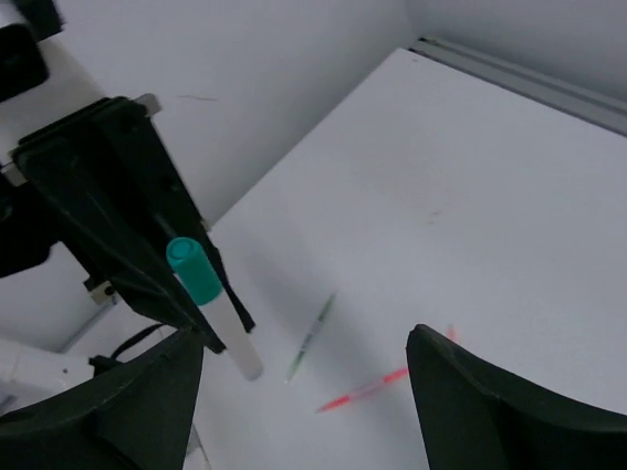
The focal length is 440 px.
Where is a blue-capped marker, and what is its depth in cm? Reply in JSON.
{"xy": [188, 260], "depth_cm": 15.6}
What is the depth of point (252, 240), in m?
0.788
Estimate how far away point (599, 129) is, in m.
0.555
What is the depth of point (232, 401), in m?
0.643
